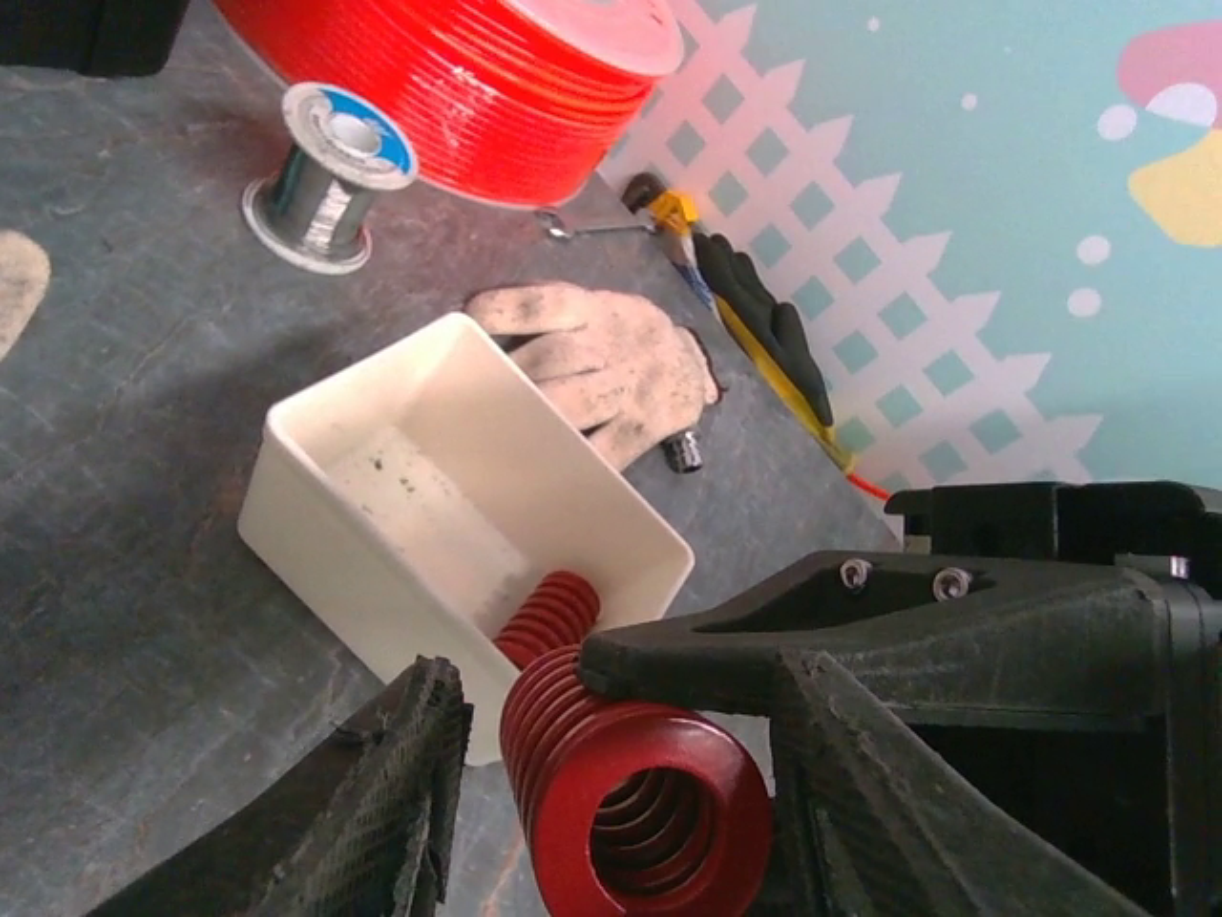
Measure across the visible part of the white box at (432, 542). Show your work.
Real size ≈ 12.2 cm
Opposite edges: (337, 634), (562, 419)
Size in pixels = √((562 − 337)² + (634 − 419)²) = 311 px
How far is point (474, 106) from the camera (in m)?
0.433
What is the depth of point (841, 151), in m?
0.591
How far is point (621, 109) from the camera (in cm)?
49.8
